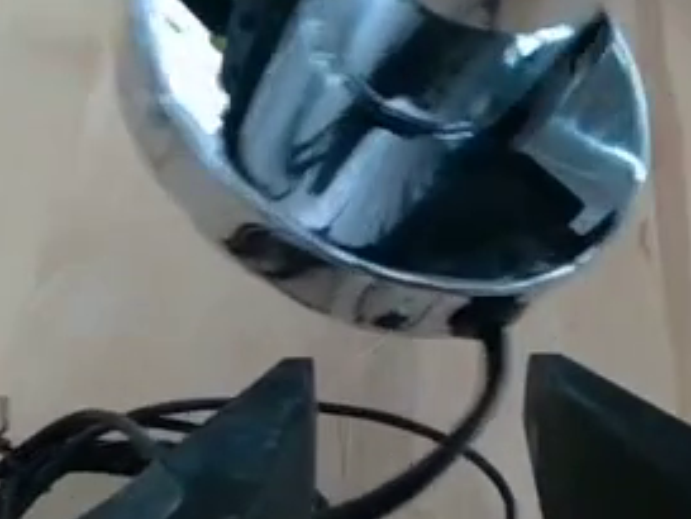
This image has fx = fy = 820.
Question: I need to know which is nearer the camera, the spot at (679, 143) or the spot at (6, 315).
Answer: The spot at (6, 315)

Question: Which one is deeper in the image, the spot at (573, 492) or the spot at (82, 6)?
Answer: The spot at (82, 6)

Question: Could you estimate how far the spot at (403, 343) is from the camera?
Answer: 0.269 metres

Question: How long would a straight line from the spot at (403, 343) to the spot at (24, 383) be?
Answer: 0.117 metres

Question: How far are the spot at (21, 178) and the spot at (6, 315) from each other?
Answer: 0.048 metres

Question: need distance the spot at (679, 143) to the spot at (82, 6)
Answer: 0.242 metres

